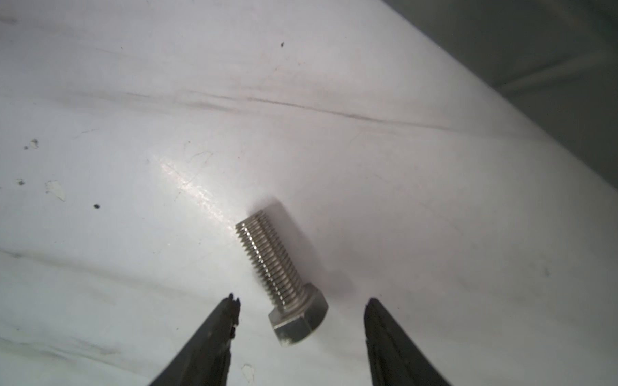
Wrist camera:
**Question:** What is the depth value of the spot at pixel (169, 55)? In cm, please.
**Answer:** About 9.6 centimeters.

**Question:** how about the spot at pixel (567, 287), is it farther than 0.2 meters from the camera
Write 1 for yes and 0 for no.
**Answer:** 0

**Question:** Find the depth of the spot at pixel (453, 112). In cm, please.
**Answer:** About 9.2 centimeters.

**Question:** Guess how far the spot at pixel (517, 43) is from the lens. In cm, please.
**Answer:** About 8.3 centimeters.

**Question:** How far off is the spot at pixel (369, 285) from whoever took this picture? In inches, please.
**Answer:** About 4.3 inches.

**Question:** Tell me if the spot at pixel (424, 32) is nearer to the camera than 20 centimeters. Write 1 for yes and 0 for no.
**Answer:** 1

